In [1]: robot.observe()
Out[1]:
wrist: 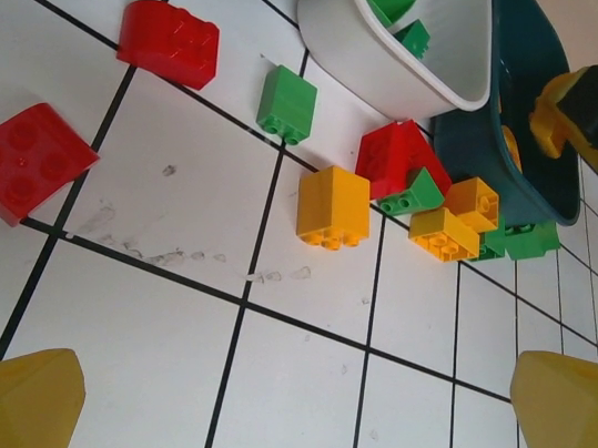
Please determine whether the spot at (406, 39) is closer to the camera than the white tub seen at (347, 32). No.
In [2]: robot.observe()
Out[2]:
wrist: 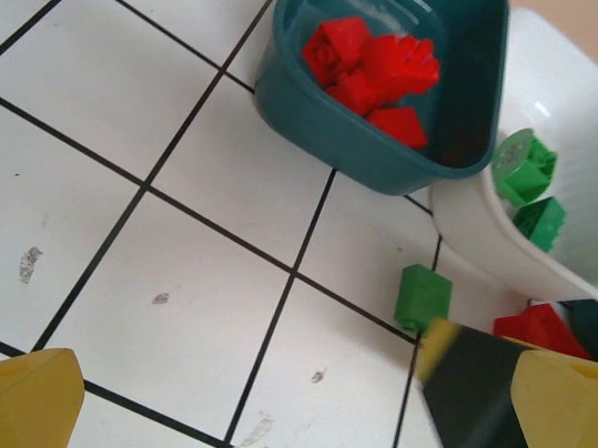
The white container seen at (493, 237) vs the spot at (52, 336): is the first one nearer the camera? No.
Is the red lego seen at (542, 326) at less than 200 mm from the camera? No.
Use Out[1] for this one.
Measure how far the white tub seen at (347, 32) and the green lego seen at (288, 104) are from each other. ~62 mm.
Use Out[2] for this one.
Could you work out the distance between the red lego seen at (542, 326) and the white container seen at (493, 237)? ~87 mm.
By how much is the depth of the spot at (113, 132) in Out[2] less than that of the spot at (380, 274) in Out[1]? 76 mm.
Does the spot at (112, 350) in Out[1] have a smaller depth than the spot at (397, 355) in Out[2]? Yes.
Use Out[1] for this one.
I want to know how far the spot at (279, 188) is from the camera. ~270 mm.
